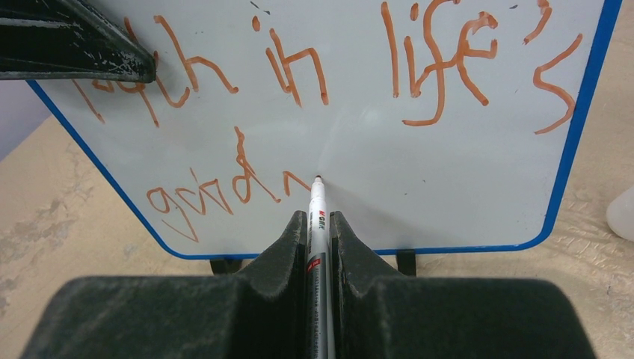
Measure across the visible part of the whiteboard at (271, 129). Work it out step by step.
Real size ≈ 29.9 cm
Edge pixels: (66, 129), (581, 129)
Size in the image = 581 - 66 = 515 px
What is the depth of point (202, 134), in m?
0.197
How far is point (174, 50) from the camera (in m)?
0.164
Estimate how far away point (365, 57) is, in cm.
15.4
